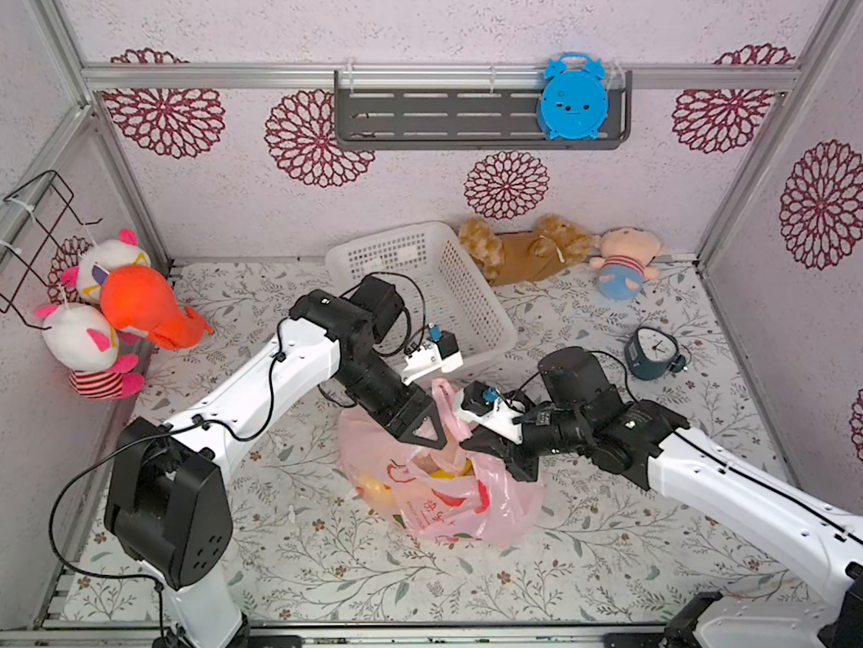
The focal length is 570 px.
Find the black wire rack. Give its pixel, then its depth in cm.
(14, 257), 76.4 cm
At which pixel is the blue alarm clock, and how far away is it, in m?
(573, 92), 0.917 m
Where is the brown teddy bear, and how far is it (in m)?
(545, 252), 1.091 m
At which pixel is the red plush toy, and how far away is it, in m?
(147, 301), 0.888 m
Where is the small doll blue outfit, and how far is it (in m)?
(625, 261), 1.142 m
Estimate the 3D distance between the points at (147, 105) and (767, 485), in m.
1.055
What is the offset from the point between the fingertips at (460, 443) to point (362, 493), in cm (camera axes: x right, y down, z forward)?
-14.2, 10.6, 12.3
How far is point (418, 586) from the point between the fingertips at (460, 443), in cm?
22.6
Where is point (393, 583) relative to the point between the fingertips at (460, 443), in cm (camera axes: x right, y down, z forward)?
-9.2, 21.3, 5.1
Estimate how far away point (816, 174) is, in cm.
95.5
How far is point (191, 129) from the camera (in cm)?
103.7
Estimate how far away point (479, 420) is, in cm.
67.9
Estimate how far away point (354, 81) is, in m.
0.944
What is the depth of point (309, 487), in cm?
91.7
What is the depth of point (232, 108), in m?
1.010
